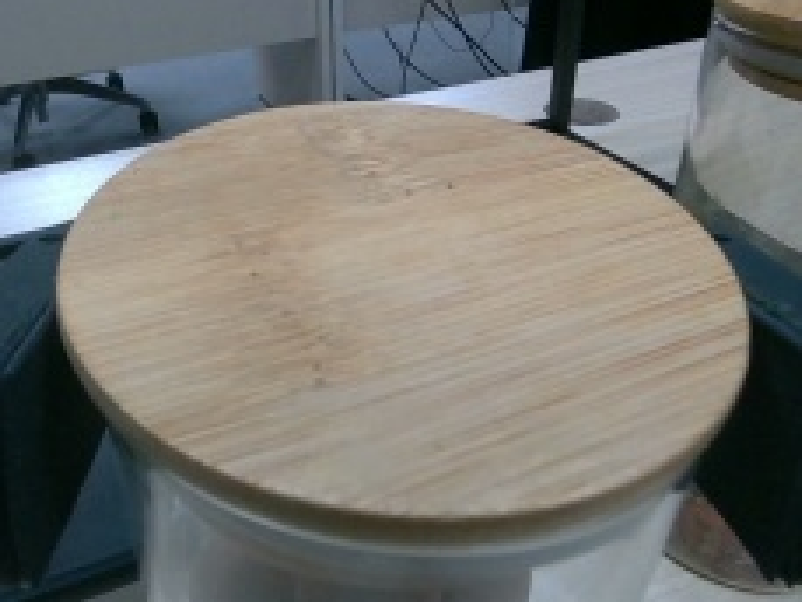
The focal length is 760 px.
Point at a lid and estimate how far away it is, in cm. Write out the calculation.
Position in the image: (397, 313)
Opposite edges: (61, 325), (747, 325)
Span in the image = 747 - 61 = 686 px
True span ≈ 5.4 cm
Depth = focal length · true span / span in the image = 760 · 5.4 / 686 = 6.0 cm
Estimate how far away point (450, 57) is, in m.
2.281
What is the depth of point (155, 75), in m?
2.609
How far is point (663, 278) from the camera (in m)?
0.065
